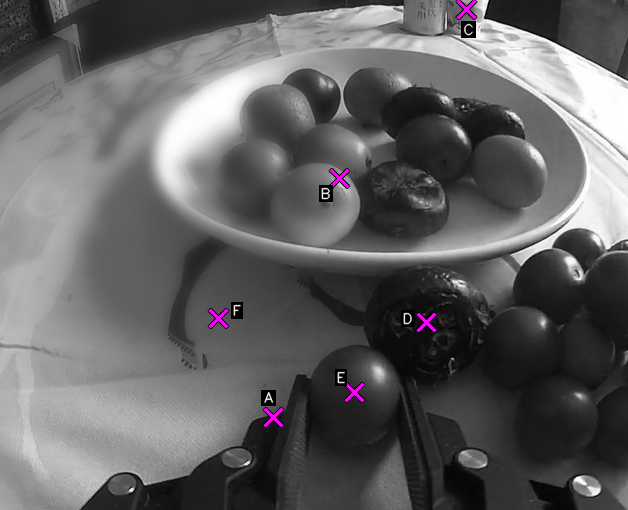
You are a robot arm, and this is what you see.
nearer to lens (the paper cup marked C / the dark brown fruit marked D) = dark brown fruit
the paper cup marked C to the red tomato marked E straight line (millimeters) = 588
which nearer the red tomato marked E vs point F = red tomato marked E
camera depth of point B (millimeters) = 147
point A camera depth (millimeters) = 98
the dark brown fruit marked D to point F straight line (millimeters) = 88
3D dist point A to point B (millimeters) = 92
